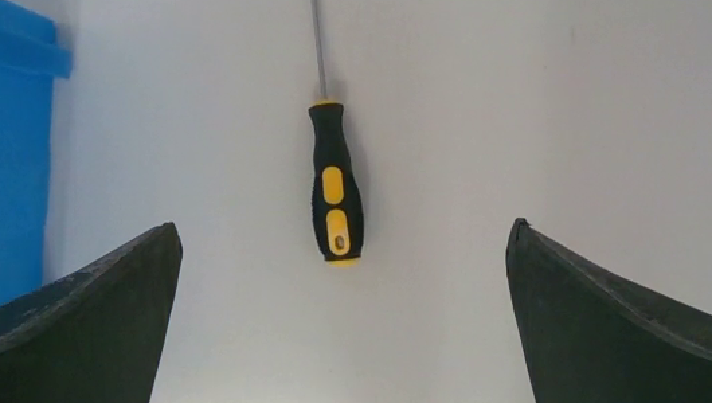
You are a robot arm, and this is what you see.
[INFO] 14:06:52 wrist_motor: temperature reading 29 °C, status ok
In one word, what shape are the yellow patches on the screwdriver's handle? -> Oval
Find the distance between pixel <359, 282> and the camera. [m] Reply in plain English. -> Approximately 0.314 meters.
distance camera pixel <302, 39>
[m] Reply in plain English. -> The camera is 0.304 meters from pixel <302, 39>.
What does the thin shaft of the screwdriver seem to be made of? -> Grey metal
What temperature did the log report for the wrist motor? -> The log reported a wrist motor temperature of 29 °C.
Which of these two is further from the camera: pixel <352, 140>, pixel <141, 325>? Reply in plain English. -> Farther: pixel <352, 140>
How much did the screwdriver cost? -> I can't tell the screwdriver's price from the photo.
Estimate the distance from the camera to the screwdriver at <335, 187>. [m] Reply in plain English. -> Around 0.287 meters.
